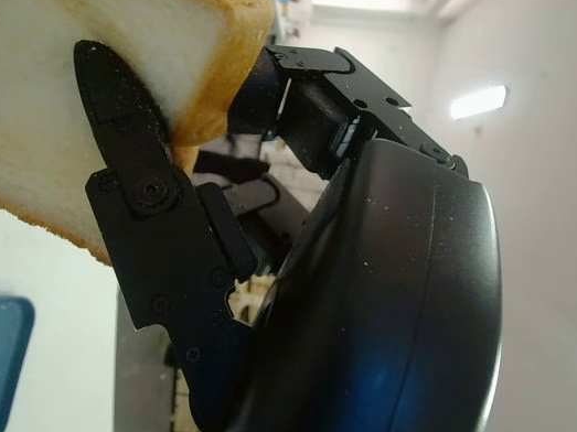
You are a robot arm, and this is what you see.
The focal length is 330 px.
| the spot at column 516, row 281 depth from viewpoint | 2643 mm |
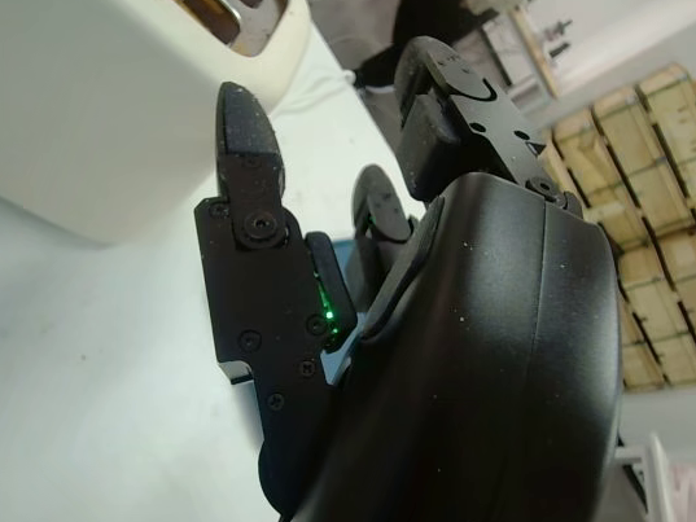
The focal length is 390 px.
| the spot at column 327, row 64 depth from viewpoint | 576 mm |
